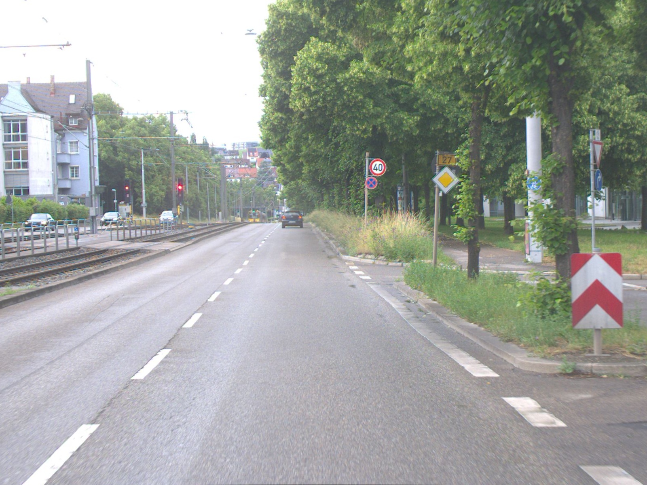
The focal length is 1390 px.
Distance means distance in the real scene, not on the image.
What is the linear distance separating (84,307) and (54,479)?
13.8 metres

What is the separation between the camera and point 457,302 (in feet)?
71.8

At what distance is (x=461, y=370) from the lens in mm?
13396

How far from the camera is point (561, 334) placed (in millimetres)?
14438

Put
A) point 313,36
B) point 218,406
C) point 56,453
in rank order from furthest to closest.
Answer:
point 313,36 > point 218,406 > point 56,453

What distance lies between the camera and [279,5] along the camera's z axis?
51185mm

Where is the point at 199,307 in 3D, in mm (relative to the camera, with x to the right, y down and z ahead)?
(-1932, 1015, 21632)

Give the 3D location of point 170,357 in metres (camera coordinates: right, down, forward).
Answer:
(-1.59, 1.19, 14.45)

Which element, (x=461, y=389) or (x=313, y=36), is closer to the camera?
(x=461, y=389)

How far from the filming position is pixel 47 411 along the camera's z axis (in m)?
10.5

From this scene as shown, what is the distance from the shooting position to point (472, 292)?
20388 mm

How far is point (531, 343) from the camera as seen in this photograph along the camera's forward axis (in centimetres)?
1510

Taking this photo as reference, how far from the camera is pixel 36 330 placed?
17339 millimetres

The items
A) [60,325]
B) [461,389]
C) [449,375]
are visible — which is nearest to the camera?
[461,389]

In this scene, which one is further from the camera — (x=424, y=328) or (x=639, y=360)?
(x=424, y=328)

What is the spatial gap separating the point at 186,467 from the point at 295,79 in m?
46.8

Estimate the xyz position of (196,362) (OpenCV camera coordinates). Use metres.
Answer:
(-1.29, 1.22, 14.10)

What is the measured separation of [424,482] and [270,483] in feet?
2.86

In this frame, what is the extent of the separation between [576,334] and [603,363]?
1.86 m

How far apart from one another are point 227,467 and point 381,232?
3564 cm

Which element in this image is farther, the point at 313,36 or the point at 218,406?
the point at 313,36

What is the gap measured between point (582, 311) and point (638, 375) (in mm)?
3433

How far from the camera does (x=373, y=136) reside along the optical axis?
5315cm
